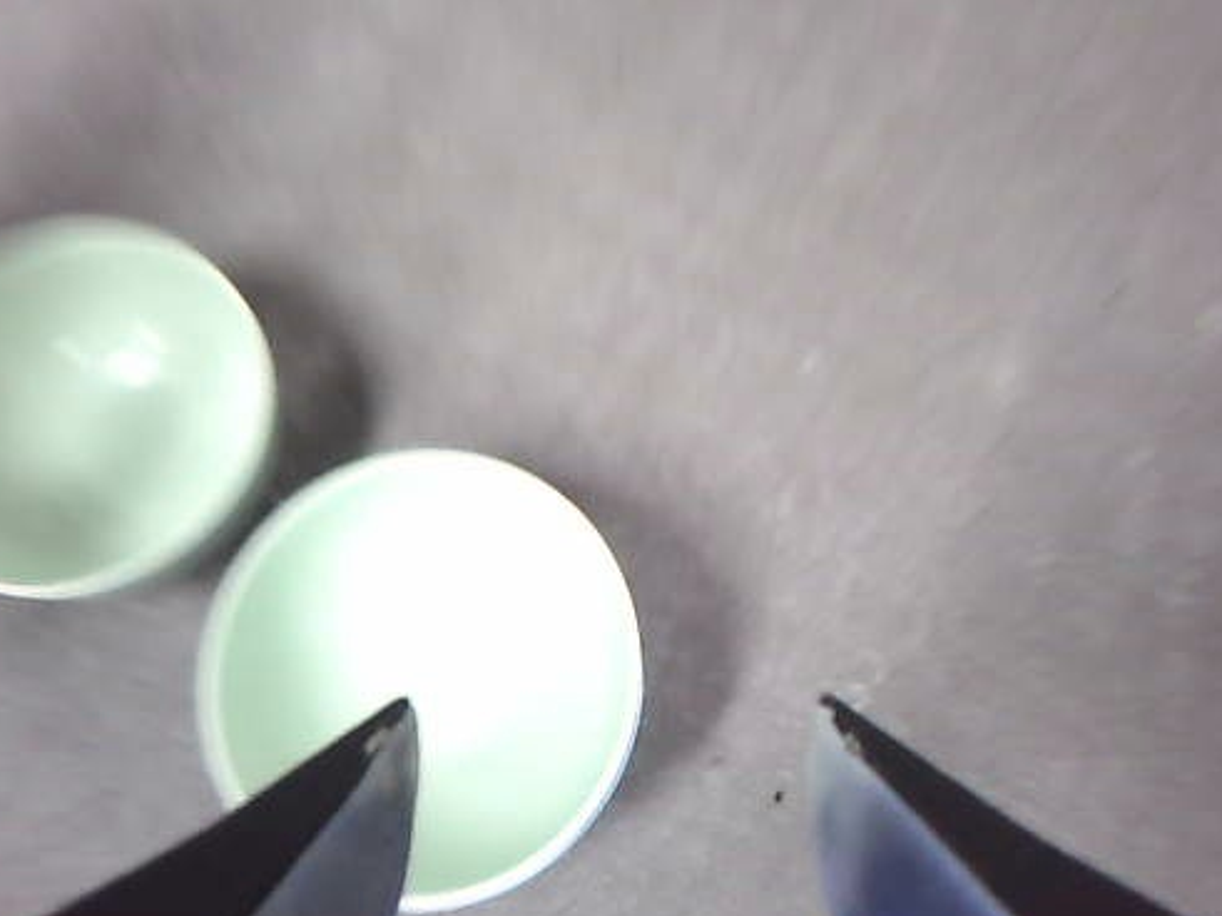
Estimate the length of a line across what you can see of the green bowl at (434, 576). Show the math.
Physical size ≈ 14.0 cm
Edge pixels: (240, 555), (616, 780)
Size in pixels = √((616 - 240)² + (780 - 555)²) = 438 px
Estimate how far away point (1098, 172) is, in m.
0.460
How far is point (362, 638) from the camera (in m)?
0.403
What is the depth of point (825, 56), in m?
0.484
